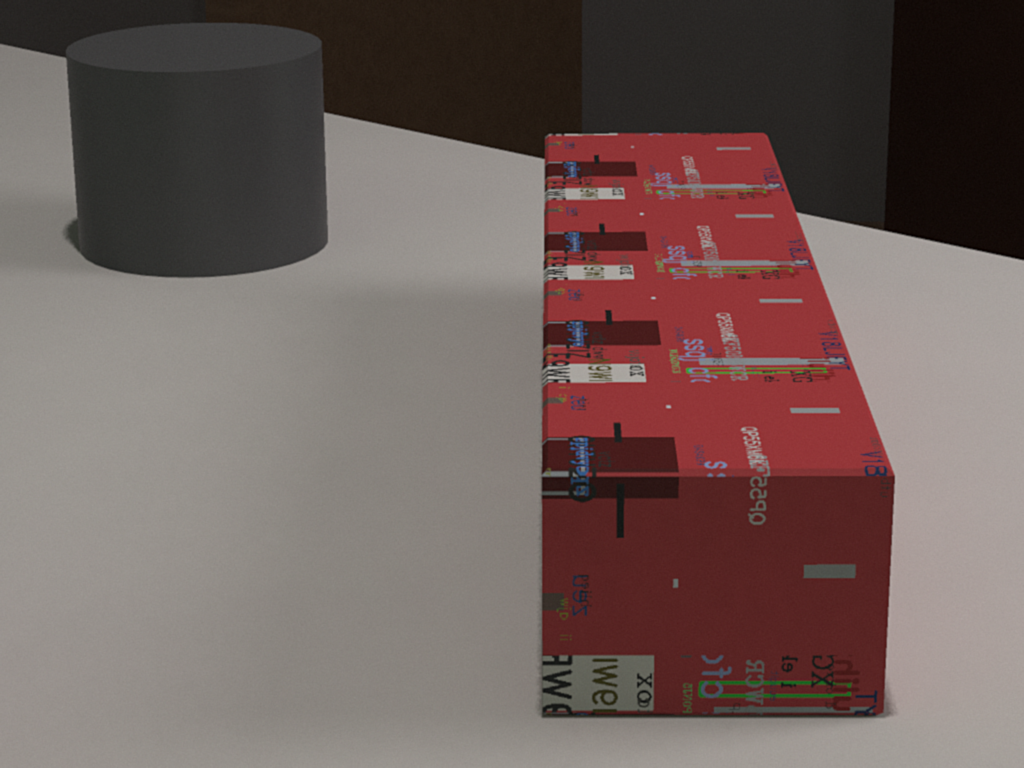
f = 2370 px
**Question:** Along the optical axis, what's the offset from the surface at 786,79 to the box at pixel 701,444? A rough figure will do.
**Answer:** -2971 millimeters

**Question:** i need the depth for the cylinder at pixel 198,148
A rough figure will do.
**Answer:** 515 millimeters

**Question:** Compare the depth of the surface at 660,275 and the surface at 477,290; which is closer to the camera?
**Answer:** the surface at 660,275

